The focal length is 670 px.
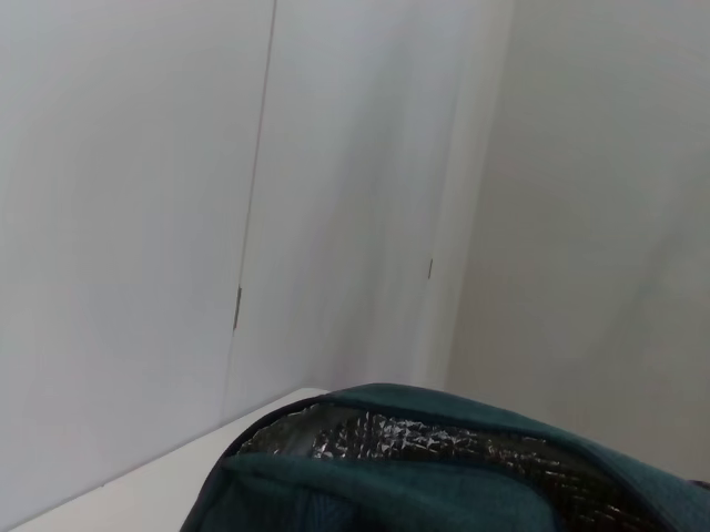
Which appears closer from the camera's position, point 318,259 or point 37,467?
point 37,467

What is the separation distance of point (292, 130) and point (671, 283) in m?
0.844

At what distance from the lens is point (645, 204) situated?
1.211m

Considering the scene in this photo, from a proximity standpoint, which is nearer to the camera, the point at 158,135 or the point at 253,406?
the point at 158,135

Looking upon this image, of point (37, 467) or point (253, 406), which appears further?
point (253, 406)

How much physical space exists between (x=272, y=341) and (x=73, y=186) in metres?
0.317

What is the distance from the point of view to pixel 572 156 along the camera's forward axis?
1.249 metres

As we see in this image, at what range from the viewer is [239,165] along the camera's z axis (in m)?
0.585

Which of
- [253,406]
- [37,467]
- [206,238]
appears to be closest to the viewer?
[37,467]

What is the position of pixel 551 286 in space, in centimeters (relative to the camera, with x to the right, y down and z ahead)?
(38.3, 3.3, 127.6)

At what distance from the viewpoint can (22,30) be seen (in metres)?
0.376

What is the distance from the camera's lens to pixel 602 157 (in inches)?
48.42

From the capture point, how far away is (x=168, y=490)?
518 millimetres

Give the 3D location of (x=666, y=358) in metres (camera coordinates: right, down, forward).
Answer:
(0.560, 0.158, 1.204)

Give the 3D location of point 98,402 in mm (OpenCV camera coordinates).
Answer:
(-180, 97, 492)

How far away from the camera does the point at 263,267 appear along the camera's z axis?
2.154ft

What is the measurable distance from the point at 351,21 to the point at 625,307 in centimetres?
78.6

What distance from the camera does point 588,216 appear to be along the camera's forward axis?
4.086 ft

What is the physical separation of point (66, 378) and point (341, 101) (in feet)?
1.367

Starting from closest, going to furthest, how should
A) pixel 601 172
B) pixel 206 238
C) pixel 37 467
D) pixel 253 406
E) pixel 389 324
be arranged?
pixel 37 467
pixel 206 238
pixel 253 406
pixel 389 324
pixel 601 172

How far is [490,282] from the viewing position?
131.9cm

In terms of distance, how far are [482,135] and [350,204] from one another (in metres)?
0.550

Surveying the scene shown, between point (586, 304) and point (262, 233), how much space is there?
2.655ft
